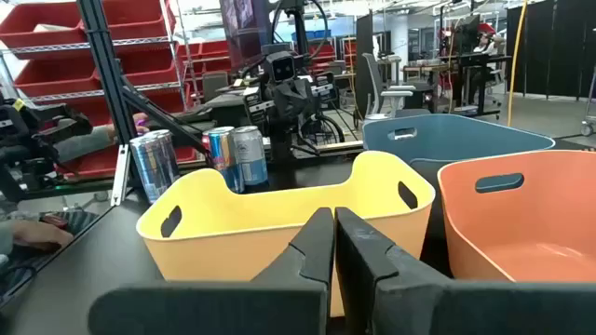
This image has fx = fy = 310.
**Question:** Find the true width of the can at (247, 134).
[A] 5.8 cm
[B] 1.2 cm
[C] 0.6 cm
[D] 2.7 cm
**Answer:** [A]

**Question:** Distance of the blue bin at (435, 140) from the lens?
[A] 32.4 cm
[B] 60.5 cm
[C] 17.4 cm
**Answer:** [B]

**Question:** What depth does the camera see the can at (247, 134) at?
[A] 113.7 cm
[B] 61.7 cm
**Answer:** [B]

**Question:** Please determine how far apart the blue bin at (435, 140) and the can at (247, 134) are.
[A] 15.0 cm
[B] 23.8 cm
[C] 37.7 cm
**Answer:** [C]

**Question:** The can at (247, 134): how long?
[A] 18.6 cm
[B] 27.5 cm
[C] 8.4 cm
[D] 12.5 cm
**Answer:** [D]

